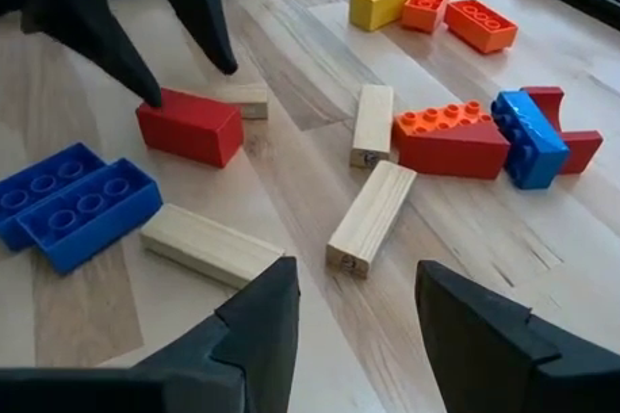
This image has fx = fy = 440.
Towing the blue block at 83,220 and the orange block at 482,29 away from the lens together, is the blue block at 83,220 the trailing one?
Yes.
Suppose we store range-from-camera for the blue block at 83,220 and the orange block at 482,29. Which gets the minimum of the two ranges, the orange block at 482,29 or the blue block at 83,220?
The blue block.
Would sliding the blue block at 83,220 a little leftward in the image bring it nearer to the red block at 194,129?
No.
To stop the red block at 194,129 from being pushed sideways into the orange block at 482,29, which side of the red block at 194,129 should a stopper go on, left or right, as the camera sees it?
Right.
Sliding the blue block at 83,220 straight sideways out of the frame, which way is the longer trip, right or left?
Right.
